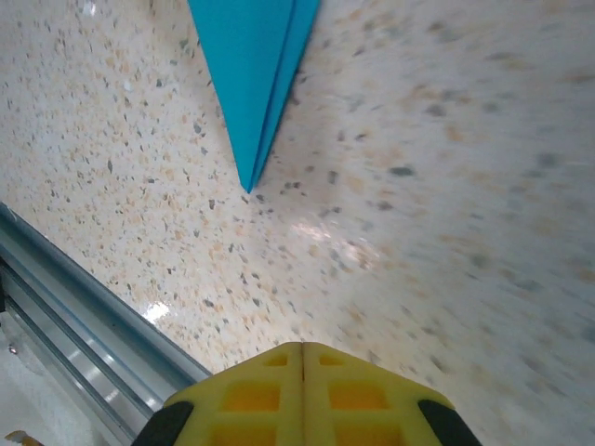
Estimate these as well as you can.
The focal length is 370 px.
Q1. Distance of the surface at (99, 93) relative to the surface at (231, 299)? I need it in centimetres. No need to be exact. Write numbers in words.
A1. ten centimetres

Q2. Now find how far the surface at (211, 328) is from the surface at (122, 18). I need it in centimetres. No need to be exact. Write numbers in words.
A2. twelve centimetres

Q3. Order the surface at (231, 299) and the surface at (99, 93) by distance to the camera: which is closest?
A3. the surface at (231, 299)

Q4. Depth of the surface at (122, 18) from the viewer? I need it in centimetres. No need to be exact. Write numbers in words.
A4. thirteen centimetres

Q5. Let me know whether the surface at (211, 328) is farther from the camera than 7 centimetres.
A5. yes

